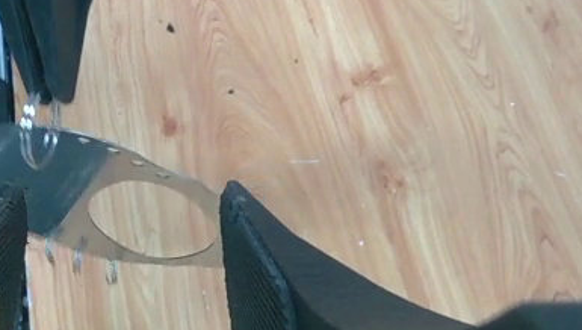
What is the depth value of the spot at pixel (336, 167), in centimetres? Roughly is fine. 51 cm
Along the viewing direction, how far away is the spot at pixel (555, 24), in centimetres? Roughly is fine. 62 cm
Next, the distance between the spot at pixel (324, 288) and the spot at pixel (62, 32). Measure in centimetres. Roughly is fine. 11 cm
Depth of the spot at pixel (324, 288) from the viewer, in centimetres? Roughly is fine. 9 cm
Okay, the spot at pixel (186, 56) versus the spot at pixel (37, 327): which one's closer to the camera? The spot at pixel (37, 327)
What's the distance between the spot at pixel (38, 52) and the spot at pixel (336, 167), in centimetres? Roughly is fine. 37 cm
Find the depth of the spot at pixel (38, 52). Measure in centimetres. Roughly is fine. 16 cm
